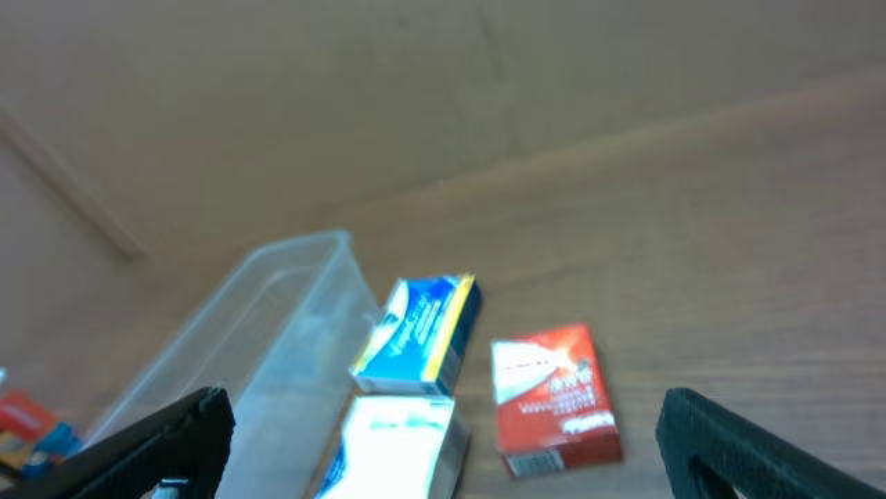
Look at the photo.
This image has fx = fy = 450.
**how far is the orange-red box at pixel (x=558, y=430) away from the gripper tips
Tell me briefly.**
19.5 cm, roughly.

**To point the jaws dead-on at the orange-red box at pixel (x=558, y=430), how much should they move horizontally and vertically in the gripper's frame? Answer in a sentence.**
It's 6.9 cm to the right and 13.5 cm down.

